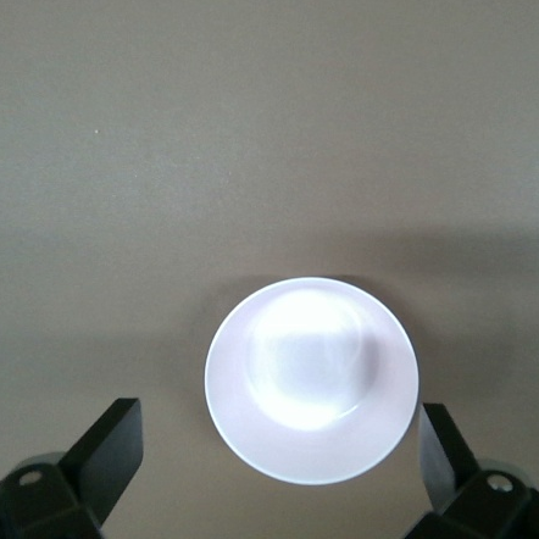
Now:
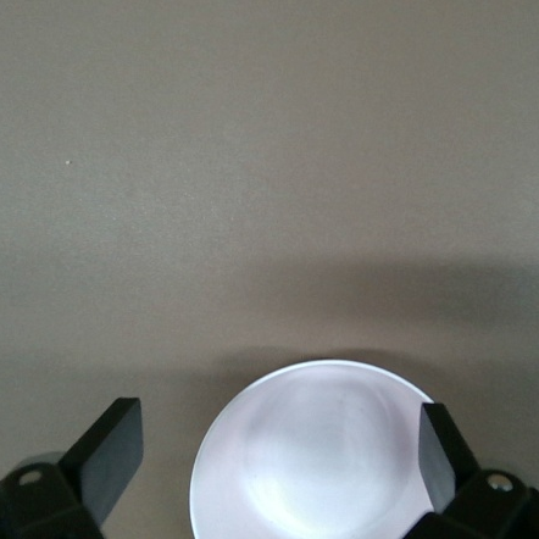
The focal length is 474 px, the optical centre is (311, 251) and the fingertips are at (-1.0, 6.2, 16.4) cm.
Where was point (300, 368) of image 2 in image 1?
[288, 288]
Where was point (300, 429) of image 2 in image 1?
[289, 338]
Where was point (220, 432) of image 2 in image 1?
[225, 337]
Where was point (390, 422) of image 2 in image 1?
[362, 334]
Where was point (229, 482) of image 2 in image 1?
[235, 377]
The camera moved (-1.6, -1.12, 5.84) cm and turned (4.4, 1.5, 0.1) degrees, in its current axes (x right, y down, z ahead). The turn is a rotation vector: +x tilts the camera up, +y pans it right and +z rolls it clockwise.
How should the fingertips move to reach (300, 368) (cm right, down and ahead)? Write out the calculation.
Match in image 1: (288, 288)
Lens distortion: small
Corrected for the turn = (288, 288) rotated by (-4.4, -1.5, -0.1) degrees = (275, 325)
Parallax in y = 325 − 368 = -43 px
Pixels from centre = 325 − 251 = 74 px
Depth = (focal length × move down − pixels from centre × move ahead) / parallax = (474 × (-1.12) − 74 × 5.84) / (-43) = (-530.88 − 432.16) / (-43) = -963.04 / (-43) = 22.4 cm
Right of the camera = (x − centre x) × depth / focal length = (300 − 311) × 22.4 / 474 = -0.5 cm
Down from the camera = (y − centre y) × depth / focal length = (368 − 251) × 22.4 / 474 = 5.5 cm
Offset = (right, down, depth) − fingertips = (-0.5, 5.5, 22.4) − (-1.0, 6.2, 16.4) = (0.5, -0.7, 6.0) cm
Would closing now pinch that exact spot? no
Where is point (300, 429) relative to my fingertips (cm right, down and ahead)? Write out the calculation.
Match in image 1: (289, 338)
Lens distortion: small
Corrected for the turn = (289, 338) rotated by (-4.4, -1.5, -0.1) degrees = (276, 376)
Parallax in y = 376 − 429 = -53 px
Pixels from centre = 376 − 251 = 125 px
Depth = (focal length × move down − pixels from centre × move ahead) / parallax = (474 × (-1.12) − 125 × 5.84) / (-53) = (-530.88 − 730) / (-53) = -1260.88 / (-53) = 23.8 cm
Right of the camera = (x − centre x) × depth / focal length = (300 − 311) × 23.8 / 474 = -0.6 cm
Down from the camera = (y − centre y) × depth / focal length = (429 − 251) × 23.8 / 474 = 8.9 cm
Offset = (right, down, depth) − fingertips = (-0.6, 8.9, 23.8) − (-1.0, 6.2, 16.4) = (0.4, 2.7, 7.4) cm
Would closing now pinch that exact spot? no
